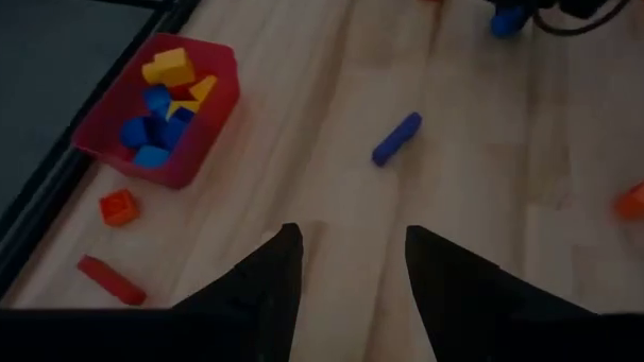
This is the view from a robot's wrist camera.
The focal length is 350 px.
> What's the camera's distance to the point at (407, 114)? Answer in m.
0.445 m.
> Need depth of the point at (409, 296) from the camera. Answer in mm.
341 mm.
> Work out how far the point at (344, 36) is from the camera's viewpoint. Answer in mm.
519 mm.
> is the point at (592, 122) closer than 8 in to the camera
Nope.
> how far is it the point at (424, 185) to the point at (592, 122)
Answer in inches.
9.1 in.
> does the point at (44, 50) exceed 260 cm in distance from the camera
Nope.
